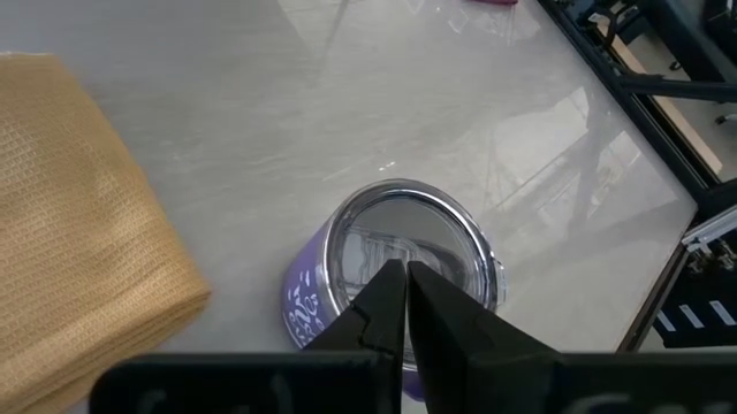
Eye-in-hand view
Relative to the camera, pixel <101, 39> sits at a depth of 10.9in.
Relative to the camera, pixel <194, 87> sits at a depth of 11.7in.
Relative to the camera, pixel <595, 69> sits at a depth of 24.8in.
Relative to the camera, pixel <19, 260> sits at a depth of 7.6in.
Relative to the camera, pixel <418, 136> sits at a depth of 15.4in.
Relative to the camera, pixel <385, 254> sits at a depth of 8.1in.
